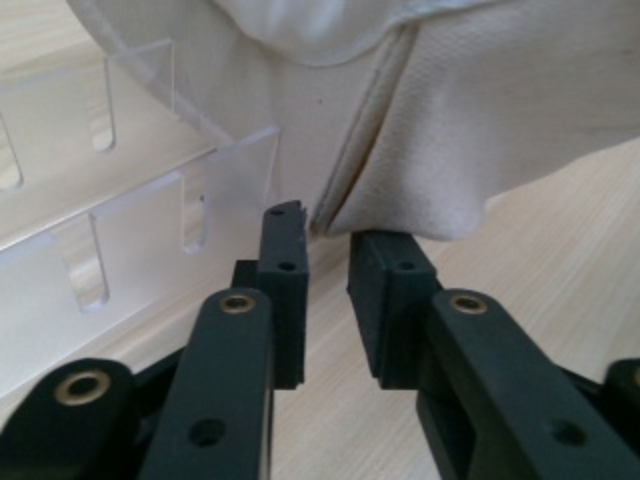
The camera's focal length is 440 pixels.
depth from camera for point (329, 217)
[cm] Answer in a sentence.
The z-distance from the camera to point (329, 217) is 10.8 cm.
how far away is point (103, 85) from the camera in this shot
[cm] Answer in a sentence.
The depth at point (103, 85) is 16.2 cm.
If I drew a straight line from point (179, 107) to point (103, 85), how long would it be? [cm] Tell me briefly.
Straight-line distance, point (179, 107) to point (103, 85): 3.4 cm.
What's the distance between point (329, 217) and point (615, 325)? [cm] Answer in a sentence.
The 3D distance between point (329, 217) and point (615, 325) comes to 17.9 cm.
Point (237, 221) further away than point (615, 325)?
no
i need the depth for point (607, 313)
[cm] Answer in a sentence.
The depth at point (607, 313) is 21.6 cm.
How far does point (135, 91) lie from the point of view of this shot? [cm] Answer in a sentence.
From the viewpoint of this photo, point (135, 91) is 17.4 cm away.
